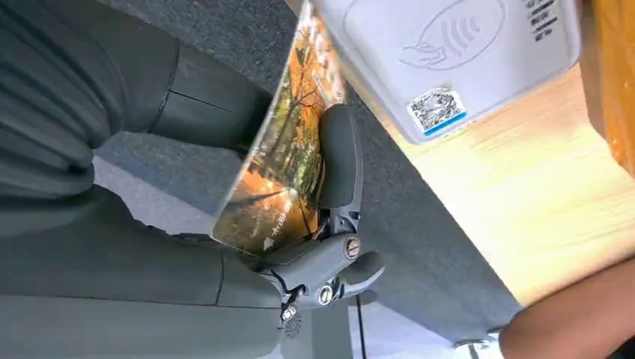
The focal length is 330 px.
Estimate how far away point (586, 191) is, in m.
0.262
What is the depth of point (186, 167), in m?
1.289
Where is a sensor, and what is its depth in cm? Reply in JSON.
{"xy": [449, 52], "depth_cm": 13.4}
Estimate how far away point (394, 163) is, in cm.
131.8
